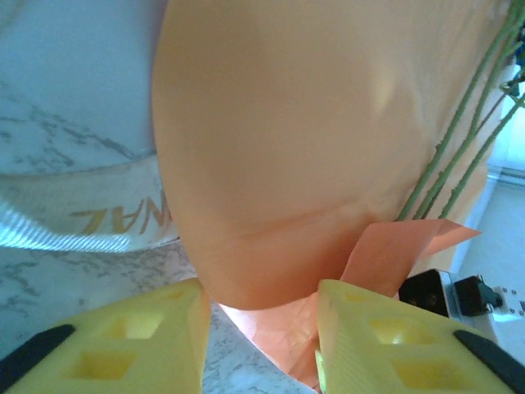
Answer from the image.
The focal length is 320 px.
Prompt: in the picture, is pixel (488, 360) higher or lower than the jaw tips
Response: lower

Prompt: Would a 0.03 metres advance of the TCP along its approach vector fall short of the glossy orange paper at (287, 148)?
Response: yes

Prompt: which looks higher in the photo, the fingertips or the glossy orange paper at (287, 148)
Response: the glossy orange paper at (287, 148)

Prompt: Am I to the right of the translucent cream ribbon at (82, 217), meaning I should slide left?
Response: yes

